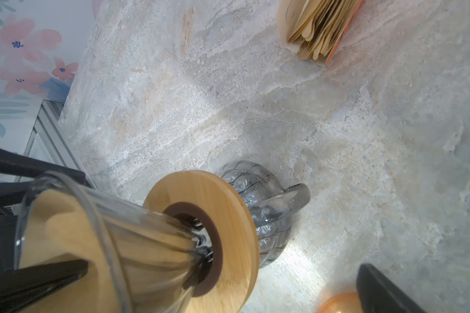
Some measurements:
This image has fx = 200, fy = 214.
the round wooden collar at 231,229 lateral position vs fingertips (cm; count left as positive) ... 2
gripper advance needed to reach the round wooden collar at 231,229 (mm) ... 31
